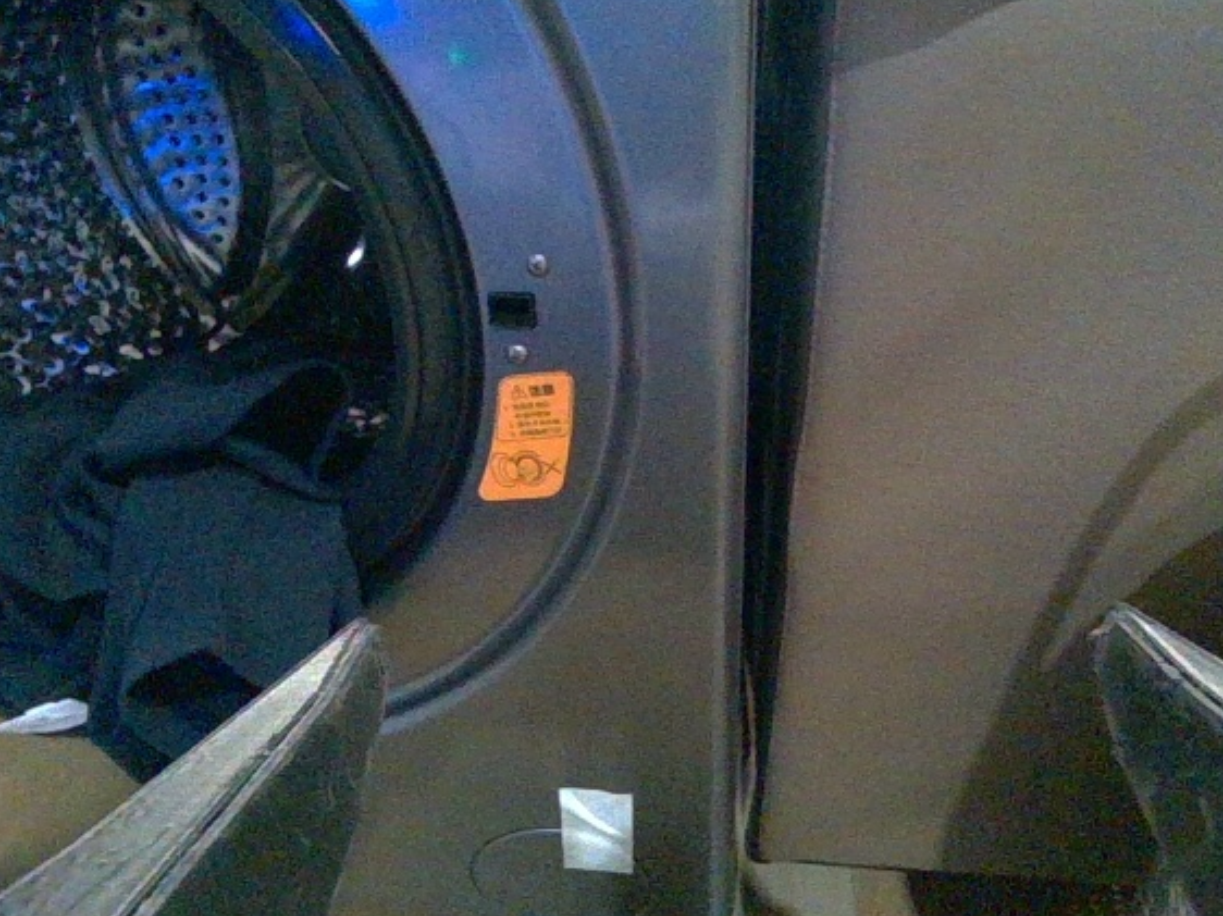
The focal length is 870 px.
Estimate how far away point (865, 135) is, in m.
0.304
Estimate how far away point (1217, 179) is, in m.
0.297
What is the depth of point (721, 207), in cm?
30.1
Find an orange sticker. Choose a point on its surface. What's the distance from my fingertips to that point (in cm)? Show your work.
Where the fingertips would meet: at (717, 633), depth ≈ 10.0 cm
Orange sticker: at (523, 436), depth ≈ 35.6 cm
Ahead = object depth - fingertip depth = 35.6 - 10.0 = 25.6 cm
Right of the fingertips ≈ -6.0 cm
Down from the fingertips ≈ -2.4 cm
Straight-line distance = √(ahead² + right² + down²) = √(25.6² + (-6.0)² + (-2.4)²) = 26.4 cm
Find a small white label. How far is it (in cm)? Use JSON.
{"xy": [40, 719], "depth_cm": 42.2}
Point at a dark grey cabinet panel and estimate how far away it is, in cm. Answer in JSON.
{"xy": [1019, 342], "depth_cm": 33.4}
